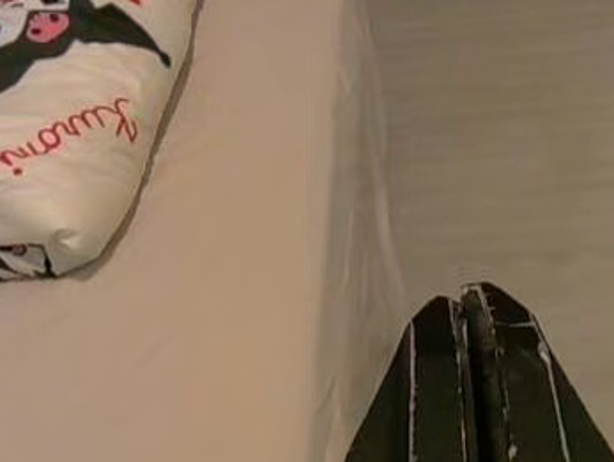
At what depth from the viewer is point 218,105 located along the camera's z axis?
0.79 m

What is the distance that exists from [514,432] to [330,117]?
0.69m

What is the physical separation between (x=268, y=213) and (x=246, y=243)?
38 mm

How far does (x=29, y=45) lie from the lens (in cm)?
73.9

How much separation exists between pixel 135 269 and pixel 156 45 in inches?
10.37

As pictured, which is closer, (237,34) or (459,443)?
(459,443)

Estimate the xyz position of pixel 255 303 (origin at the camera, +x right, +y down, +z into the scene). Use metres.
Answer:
(-0.039, 0.057, 0.585)

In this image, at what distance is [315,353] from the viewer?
0.55 meters

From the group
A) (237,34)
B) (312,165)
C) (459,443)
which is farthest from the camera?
(237,34)

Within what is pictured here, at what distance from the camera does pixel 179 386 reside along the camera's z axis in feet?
1.78

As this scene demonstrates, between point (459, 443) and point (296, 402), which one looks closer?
point (459, 443)

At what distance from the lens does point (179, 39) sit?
32.26 inches

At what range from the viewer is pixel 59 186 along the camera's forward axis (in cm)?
61.6

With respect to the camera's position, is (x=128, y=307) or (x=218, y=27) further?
(x=218, y=27)

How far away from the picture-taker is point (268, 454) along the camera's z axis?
491 mm

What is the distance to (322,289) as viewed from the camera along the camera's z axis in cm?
59.4

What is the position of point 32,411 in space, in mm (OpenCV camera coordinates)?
(-194, 130, 553)

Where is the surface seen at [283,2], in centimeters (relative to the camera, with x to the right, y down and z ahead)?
(-2.6, -28.1, 91.6)

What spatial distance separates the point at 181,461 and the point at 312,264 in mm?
188

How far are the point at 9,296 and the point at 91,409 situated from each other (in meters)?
0.15

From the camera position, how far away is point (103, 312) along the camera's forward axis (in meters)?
0.61

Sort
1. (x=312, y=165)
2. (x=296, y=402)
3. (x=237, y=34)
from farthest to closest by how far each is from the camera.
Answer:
(x=237, y=34) → (x=312, y=165) → (x=296, y=402)

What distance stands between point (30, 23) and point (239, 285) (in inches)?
14.17
